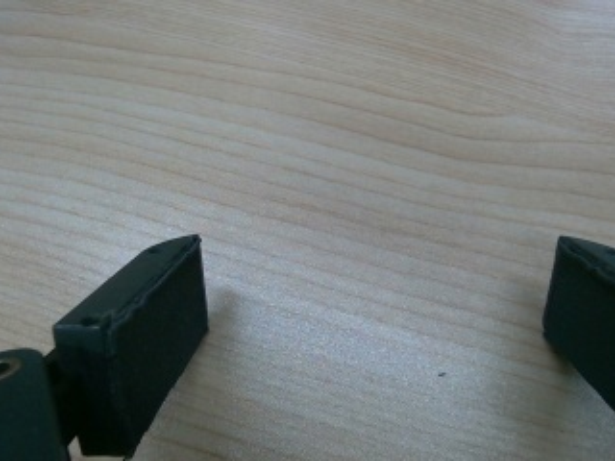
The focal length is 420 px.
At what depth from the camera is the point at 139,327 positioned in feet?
0.212

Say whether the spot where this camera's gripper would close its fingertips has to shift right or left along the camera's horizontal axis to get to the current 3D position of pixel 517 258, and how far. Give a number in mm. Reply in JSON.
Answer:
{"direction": "right", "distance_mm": 38}

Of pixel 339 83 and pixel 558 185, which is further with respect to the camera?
pixel 339 83

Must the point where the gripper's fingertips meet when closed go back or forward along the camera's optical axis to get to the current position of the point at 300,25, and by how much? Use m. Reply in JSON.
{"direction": "forward", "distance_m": 0.044}

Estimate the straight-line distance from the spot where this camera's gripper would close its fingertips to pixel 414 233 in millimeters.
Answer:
13

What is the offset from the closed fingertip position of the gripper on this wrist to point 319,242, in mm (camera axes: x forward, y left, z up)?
(2, 14, 3)

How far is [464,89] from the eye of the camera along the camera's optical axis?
135 millimetres

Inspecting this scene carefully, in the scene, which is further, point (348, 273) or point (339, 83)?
point (339, 83)

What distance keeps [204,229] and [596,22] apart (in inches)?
6.27

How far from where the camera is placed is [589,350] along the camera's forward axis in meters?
0.072

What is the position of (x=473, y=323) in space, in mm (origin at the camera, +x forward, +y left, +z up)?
(100, -41, -23)

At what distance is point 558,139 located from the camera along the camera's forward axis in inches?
4.86

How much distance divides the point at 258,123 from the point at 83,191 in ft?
0.179

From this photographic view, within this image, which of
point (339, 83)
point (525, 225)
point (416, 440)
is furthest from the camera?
point (339, 83)

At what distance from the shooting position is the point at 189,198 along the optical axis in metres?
0.122

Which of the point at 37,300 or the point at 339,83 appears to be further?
the point at 339,83

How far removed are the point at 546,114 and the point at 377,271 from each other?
79 mm

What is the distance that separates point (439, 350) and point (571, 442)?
3.4cm

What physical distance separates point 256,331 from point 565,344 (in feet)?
0.224

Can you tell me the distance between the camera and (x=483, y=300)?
0.335ft

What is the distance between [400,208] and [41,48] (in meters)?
0.141

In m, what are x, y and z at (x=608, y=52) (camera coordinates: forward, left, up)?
(0.139, -0.107, 0.063)

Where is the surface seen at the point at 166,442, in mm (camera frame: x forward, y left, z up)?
(93, 31, -46)

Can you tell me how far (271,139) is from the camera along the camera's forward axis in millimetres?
131

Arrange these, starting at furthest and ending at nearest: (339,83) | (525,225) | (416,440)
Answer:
1. (339,83)
2. (525,225)
3. (416,440)

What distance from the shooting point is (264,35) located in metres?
0.153

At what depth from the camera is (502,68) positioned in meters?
0.139
